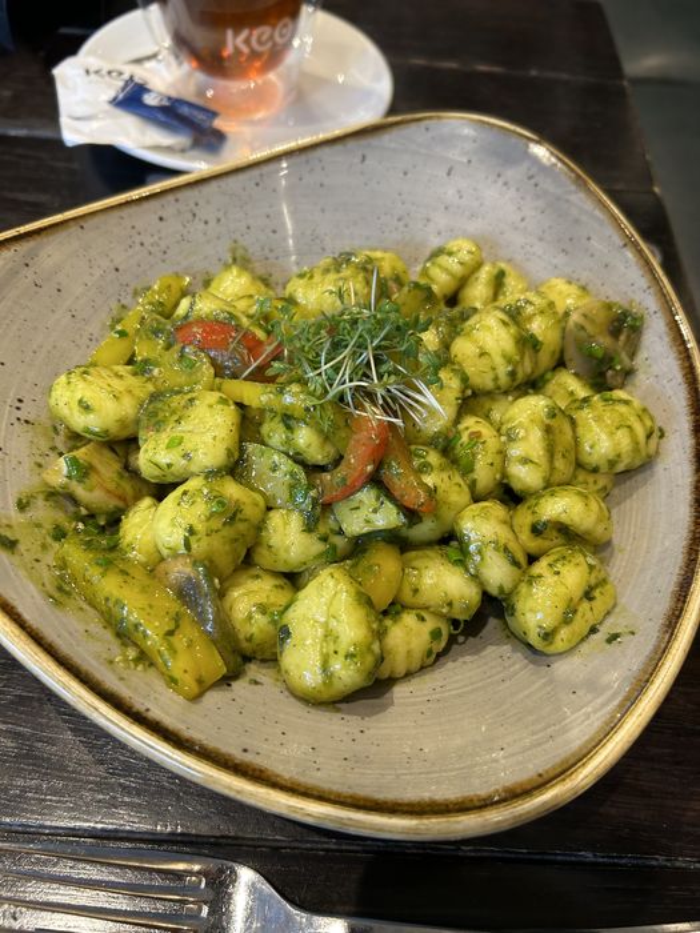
What's the range from the camera to the microgreen garnish?
Answer: 14.3 inches.
Checking: how far is the white saucer from my camera right now?
Answer: 21.6 inches.
Determine whether the sliced mushroom at x=200, y=603 is positioned farther from the camera than the blue sugar packet. Return a boolean.
Answer: False
From where this photo was taken, how far away is the red pepper slice at x=230, y=347?
Answer: 14.7 inches.
does the camera sit more than 10 inches from the spot at pixel x=0, y=157
Return a boolean.
Answer: True
In this picture, how far from the camera is the spot at pixel x=322, y=480?
Answer: 14.1 inches.
Camera distance of the spot at pixel x=259, y=788?
Answer: 11.9 inches.
Quick sanity check: the spot at pixel x=420, y=141 more than 8 inches out from the camera? Return a boolean.
Answer: True
